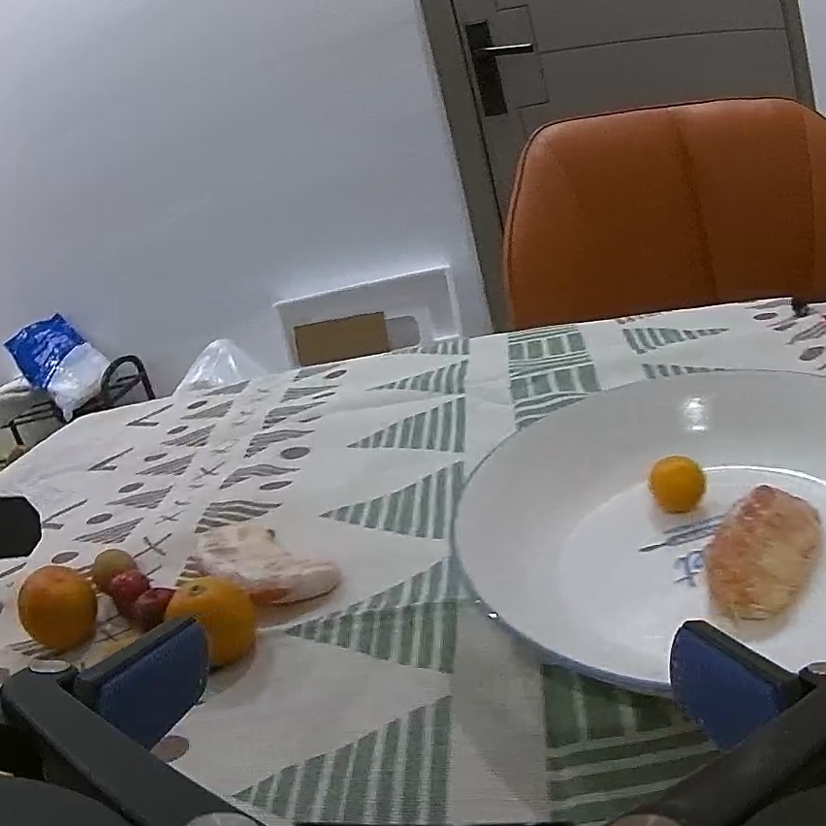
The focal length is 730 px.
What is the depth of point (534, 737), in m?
0.214
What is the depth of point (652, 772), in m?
0.191
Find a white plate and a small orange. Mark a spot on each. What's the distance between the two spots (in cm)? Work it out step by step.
White plate: at (557, 516), depth ≈ 30.1 cm
Small orange: at (223, 608), depth ≈ 27.4 cm
Gap in the image plane ≈ 14.0 cm
Depth gap = 30.1 − 27.4 = 2.7 cm
Total distance = √(gap in the image plane² + depth gap²) = √(14.0² + 2.7²) = 14.3 cm
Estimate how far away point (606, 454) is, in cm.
32.4
